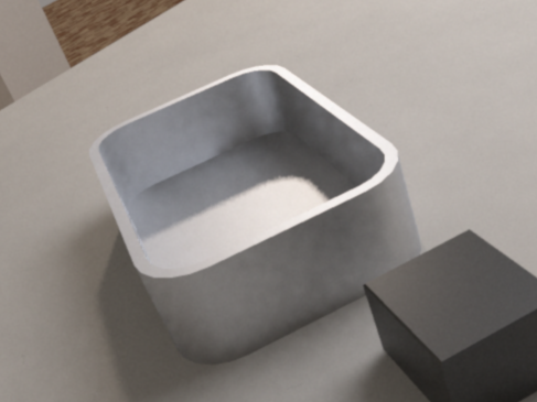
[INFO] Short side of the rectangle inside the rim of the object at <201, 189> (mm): 90
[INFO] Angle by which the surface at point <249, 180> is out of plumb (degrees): 90
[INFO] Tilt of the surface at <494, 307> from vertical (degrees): 90
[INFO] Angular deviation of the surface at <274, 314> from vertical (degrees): 0
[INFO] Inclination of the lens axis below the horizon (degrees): 29
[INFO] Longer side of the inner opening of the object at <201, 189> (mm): 143
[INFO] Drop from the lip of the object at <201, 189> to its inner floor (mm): 35
